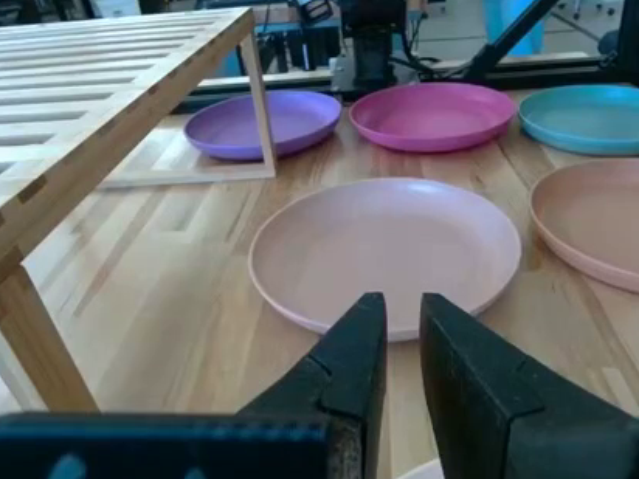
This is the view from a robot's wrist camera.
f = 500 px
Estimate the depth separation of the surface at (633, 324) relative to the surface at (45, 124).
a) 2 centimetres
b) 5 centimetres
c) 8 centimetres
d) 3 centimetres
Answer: c)
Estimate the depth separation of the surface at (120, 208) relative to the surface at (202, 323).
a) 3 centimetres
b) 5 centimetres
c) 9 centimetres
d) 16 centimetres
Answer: d)
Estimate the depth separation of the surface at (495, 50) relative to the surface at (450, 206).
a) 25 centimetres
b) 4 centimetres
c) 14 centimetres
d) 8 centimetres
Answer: a)
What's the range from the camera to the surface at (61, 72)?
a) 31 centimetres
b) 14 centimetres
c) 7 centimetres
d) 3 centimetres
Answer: a)
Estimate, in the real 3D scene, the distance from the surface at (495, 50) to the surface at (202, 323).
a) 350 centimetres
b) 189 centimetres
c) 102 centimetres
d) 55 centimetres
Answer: d)
